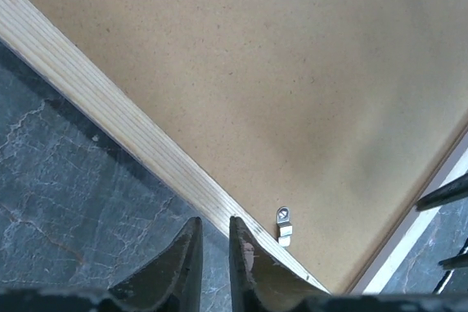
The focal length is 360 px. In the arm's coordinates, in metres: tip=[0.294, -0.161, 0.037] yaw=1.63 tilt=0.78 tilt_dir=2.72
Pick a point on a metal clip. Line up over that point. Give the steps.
Metal clip: pixel (281, 214)
Spot straight below the gripper: (189, 206)
Offset right in the image ≈ 0.050 m
Offset up in the image ≈ -0.009 m
Image right, in the arm's axes = (cos(yaw), sin(yaw)) = (cos(1.63), sin(1.63)) = (-0.059, 0.998)
Image up, in the arm's axes = (-sin(yaw), cos(yaw)) = (-0.998, -0.059)
Move = offset right · image right + offset up · image up = 0.050 · (-0.059, 0.998) + (-0.009) · (-0.998, -0.059) = (0.006, 0.050) m
New position = tip + move = (0.294, -0.161) + (0.006, 0.050) = (0.300, -0.111) m
Length of the move = √(0.006² + 0.050²) = 0.050 m
Lined up to begin with (within 0.02 m)? 0.050 ≥ 0.02, so no
